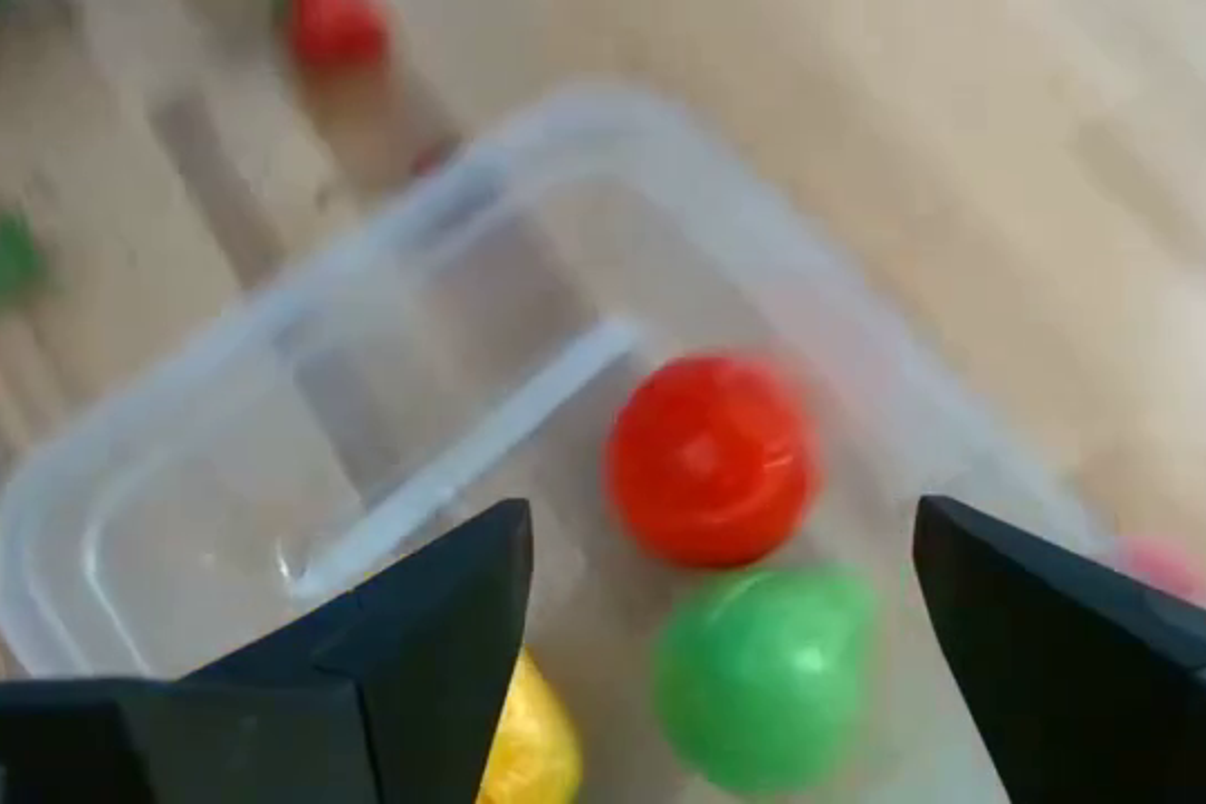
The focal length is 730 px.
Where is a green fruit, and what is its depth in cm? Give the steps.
Pixel: (771, 637)
Opposite edges: (655, 682), (869, 682)
Size in pixels = 869 − 655 = 214 px
Physical size ≈ 4.7 cm
Depth = focal length × physical size / size in pixels = 730 × 4.7 / 214 = 16.0 cm
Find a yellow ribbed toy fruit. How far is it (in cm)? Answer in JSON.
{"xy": [532, 767], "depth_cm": 15.4}
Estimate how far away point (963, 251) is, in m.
0.236
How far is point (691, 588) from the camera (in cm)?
19.7
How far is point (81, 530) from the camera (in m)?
0.190
